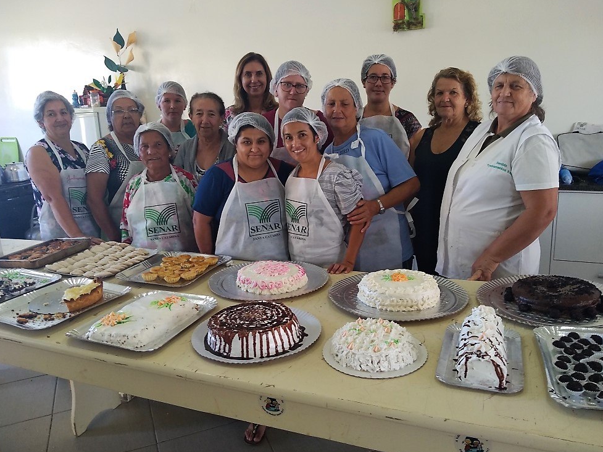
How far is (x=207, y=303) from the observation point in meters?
1.72

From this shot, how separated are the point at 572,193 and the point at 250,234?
9.97 ft

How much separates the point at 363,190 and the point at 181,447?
1788mm

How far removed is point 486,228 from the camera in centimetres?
218

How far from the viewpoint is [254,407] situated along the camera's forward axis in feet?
4.08

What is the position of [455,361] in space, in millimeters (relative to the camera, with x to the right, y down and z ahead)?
(439, 386, 1230)

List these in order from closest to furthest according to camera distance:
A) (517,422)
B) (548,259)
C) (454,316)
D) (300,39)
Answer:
1. (517,422)
2. (454,316)
3. (548,259)
4. (300,39)

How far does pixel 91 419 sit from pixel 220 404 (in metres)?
1.82

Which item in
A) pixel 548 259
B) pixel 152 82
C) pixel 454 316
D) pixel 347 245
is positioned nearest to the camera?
pixel 454 316

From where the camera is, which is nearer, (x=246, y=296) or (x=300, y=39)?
(x=246, y=296)

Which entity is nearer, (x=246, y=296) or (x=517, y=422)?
(x=517, y=422)

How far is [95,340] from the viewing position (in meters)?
1.45

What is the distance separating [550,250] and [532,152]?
7.97 feet

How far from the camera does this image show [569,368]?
3.74ft

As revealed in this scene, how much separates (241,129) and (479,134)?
1.30 meters

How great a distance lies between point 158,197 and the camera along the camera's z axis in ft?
8.68

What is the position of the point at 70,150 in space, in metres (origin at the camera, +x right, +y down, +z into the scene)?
(-1.66, -0.54, 3.16)

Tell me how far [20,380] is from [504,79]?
3718 millimetres

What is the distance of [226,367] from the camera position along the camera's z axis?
4.25ft

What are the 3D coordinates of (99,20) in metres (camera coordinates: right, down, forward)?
(-2.88, -2.92, 6.23)

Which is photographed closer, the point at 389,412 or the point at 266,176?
the point at 389,412

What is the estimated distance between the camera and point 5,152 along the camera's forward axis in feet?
23.7

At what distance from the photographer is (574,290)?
4.99ft
